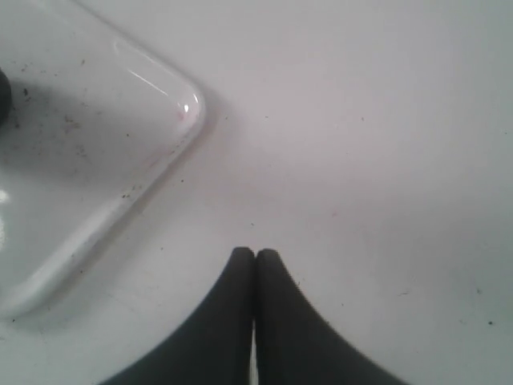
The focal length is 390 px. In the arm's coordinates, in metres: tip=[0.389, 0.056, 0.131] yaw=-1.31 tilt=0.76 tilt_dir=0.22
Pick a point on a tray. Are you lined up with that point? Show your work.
Tray: at (100, 122)
Spot straight below the gripper: (240, 312)
Error right in the picture ~ -0.100 m
Error up in the picture ~ 0.122 m
Picture right, in the arm's axes = (cos(yaw), sin(yaw)) = (cos(-1.31), sin(-1.31)) = (0.258, -0.966)
Picture up, in the arm's axes = (-sin(yaw), cos(yaw)) = (0.966, 0.258)
Move = error right * picture right + error up * picture up = -0.100 * (0.258, -0.966) + 0.122 * (0.966, 0.258) = (0.092, 0.128) m
Goal = tip + move = (0.389, 0.056) + (0.092, 0.128) = (0.481, 0.184) m
Distance to move = sqrt(0.092**2 + 0.128**2) = 0.158 m
Lined up (within 0.02 m)? 0.158 >= 0.02, so no
